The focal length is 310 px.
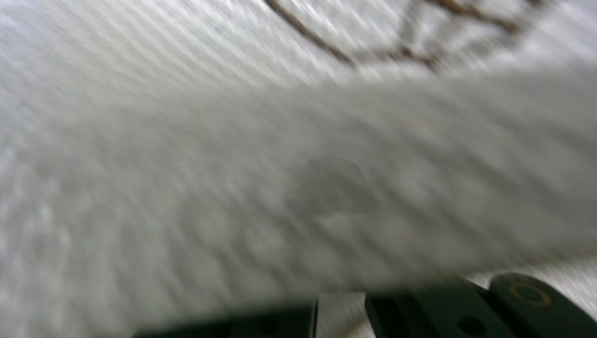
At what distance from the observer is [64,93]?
0.12 meters

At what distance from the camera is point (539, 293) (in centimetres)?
6.4

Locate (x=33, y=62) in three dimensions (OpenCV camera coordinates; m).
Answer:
(-0.109, -0.044, 0.125)

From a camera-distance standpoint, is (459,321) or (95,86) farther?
(95,86)

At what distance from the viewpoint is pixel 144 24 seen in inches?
5.20

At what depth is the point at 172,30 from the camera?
0.13m

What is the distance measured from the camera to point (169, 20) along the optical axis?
13.3 cm

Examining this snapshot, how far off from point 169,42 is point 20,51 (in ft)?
0.20

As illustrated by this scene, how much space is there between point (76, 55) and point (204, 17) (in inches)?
2.18

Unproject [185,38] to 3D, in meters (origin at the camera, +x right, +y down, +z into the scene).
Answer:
(-0.049, -0.056, 0.131)

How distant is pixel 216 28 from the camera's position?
13.3cm

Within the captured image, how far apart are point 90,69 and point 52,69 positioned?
0.01 m

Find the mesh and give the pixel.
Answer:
[282,211]

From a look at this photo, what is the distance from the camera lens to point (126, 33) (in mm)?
131

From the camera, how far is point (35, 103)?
104 mm

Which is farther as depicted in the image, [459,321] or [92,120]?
[92,120]

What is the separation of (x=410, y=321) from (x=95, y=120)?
10.5 centimetres
